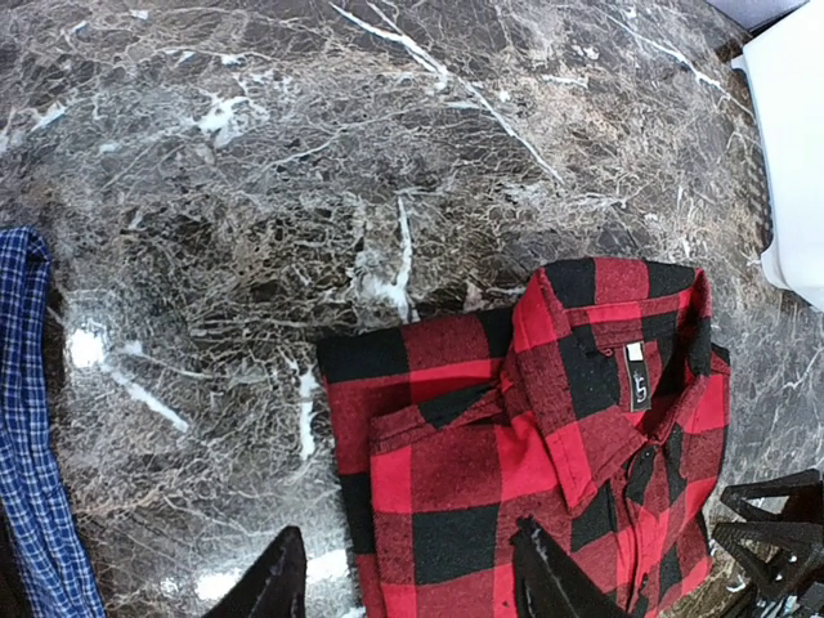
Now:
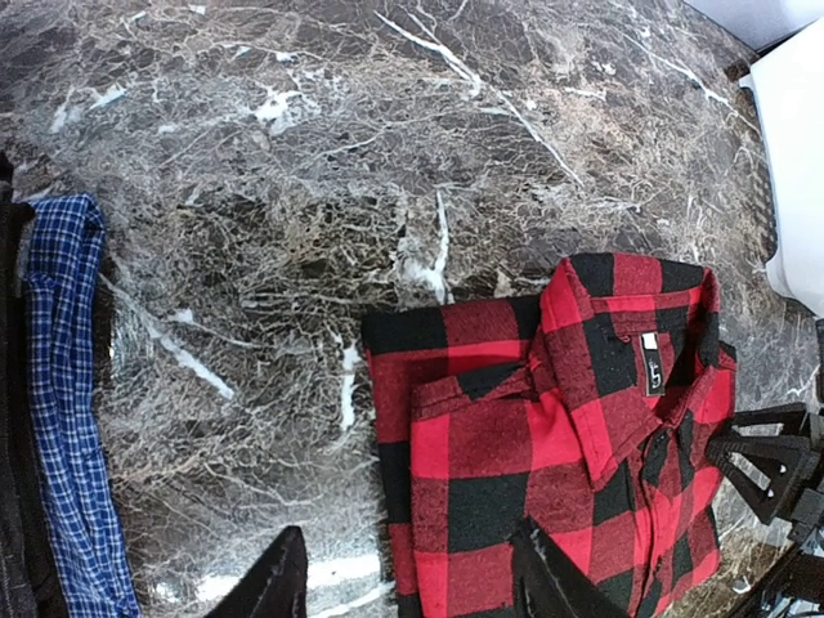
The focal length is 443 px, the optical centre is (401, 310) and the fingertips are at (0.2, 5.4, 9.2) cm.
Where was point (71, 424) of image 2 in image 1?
[27, 465]
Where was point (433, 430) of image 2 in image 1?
[393, 464]
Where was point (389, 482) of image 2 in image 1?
[353, 511]
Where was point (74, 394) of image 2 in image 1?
[28, 435]
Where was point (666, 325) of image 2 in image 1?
[653, 332]
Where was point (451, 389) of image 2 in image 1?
[412, 419]
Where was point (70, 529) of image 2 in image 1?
[36, 568]
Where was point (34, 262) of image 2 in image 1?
out of view
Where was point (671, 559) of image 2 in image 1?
[658, 574]
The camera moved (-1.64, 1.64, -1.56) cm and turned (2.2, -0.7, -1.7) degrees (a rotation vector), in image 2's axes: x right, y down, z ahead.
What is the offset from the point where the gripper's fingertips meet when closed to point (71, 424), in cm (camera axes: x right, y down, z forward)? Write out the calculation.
Same point in image 1: (27, 465)
Lens distortion: too large to triangulate
Estimated depth ≈ 13.9 cm
Right of the camera ≈ -13.2 cm
Down from the camera ≈ 4.6 cm
From the fingertips = (right, down, depth) − fingertips = (-13.2, 4.6, 13.9) − (0.2, 5.4, 9.2) = (-13.4, -0.8, 4.7) cm
Would closing now pinch that exact spot? no
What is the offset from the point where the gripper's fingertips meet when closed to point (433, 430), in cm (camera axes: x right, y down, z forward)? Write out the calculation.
Same point in image 1: (393, 464)
Lens distortion: small
Without the rotation = (393, 464) rotated by (-2.2, 0.7, 1.7) degrees = (393, 483)
Shift in y = 483 − 430 = 53 px
Pixels from centre = 483 − 310 = 173 px
Depth = (focal length × move down − pixels from centre × move ahead) ÷ shift = (443 × 1.64 − 173 × (-1.56)) ÷ 53 = (726.52 − (-269.88)) ÷ 53 = 996.4 ÷ 53 = 18.8 cm
Right of the camera = (x − centre x) × depth ÷ focal length = (433 − 401) × 18.8 ÷ 443 = 1.4 cm
Down from the camera = (y − centre y) × depth ÷ focal length = (430 − 310) × 18.8 ÷ 443 = 5.1 cm
From the fingertips = (right, down, depth) − fingertips = (1.4, 5.1, 18.8) − (0.2, 5.4, 9.2) = (1.2, -0.3, 9.6) cm
Would closing now pinch that exact spot? no
